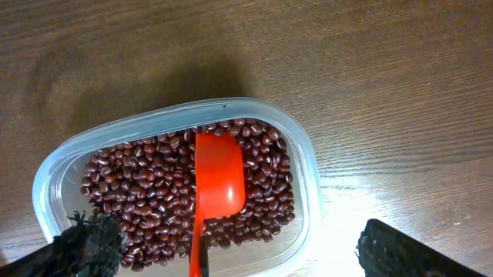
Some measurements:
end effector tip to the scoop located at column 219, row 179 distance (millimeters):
54
